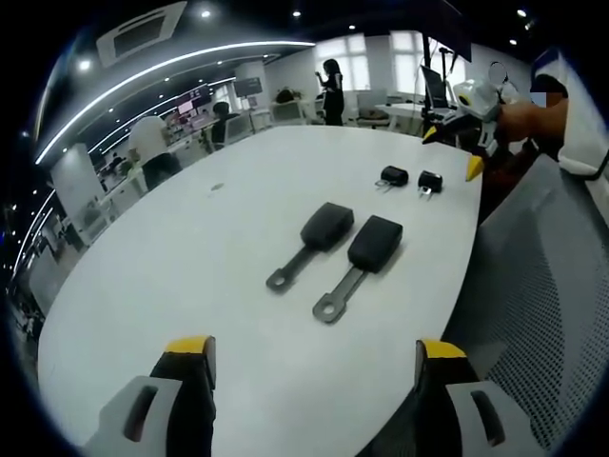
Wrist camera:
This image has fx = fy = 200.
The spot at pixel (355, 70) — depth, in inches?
116.9 in
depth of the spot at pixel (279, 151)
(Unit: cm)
63.2 cm
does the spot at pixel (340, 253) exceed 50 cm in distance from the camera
no
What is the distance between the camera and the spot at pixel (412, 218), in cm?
30.4 cm
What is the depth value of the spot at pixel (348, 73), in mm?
3046 mm
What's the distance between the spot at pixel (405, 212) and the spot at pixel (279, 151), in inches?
19.3 in
